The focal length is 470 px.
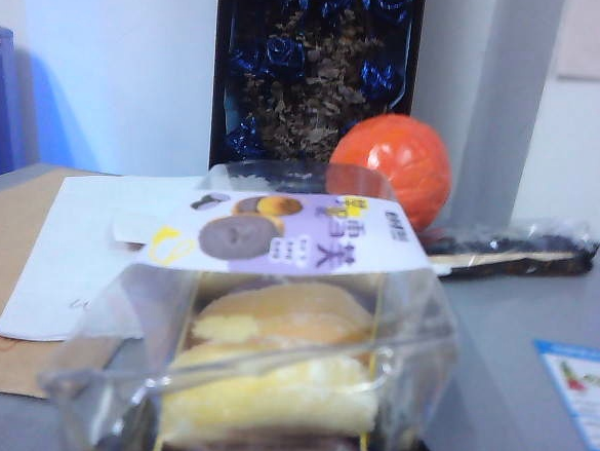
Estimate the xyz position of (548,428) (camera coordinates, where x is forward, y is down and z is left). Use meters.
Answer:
(0.154, 0.067, -0.082)

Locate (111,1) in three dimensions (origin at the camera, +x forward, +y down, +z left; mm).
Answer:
(606, -287, 242)

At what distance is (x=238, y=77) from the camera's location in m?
0.514

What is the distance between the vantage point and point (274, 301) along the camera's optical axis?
9.3 cm

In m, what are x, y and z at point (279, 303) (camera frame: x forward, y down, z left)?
(0.093, 0.015, 0.004)

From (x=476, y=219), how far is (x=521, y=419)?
0.444m

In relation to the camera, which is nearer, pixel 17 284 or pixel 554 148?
pixel 17 284

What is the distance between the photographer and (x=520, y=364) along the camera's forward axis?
0.186m

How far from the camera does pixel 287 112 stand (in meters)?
0.523

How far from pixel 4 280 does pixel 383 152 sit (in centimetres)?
19.6

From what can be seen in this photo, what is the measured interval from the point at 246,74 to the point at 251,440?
1.588 feet

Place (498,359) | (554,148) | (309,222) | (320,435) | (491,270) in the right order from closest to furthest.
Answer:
(320,435), (309,222), (498,359), (491,270), (554,148)

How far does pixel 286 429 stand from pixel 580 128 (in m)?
0.467

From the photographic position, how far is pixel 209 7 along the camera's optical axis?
1.969 ft

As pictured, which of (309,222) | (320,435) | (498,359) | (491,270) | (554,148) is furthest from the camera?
(554,148)

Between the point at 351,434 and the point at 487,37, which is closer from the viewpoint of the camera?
the point at 351,434

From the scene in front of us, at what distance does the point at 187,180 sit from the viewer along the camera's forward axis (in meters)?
0.367

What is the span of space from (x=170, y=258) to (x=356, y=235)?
1.63 inches

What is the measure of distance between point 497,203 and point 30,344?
46.8cm

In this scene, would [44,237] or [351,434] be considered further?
[44,237]

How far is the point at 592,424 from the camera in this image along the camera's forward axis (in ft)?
0.515

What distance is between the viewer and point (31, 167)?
14.64 inches

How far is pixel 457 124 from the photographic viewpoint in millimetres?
630
